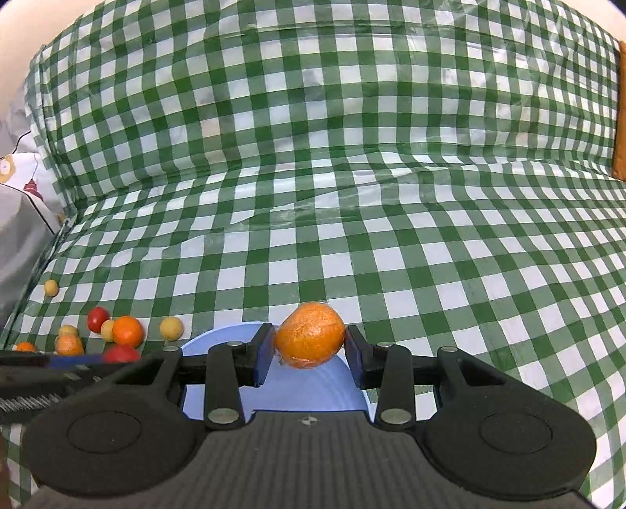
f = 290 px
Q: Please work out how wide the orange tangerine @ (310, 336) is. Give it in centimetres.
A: approx. 3.6 centimetres
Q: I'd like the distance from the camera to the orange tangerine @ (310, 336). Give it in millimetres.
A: approx. 132 millimetres
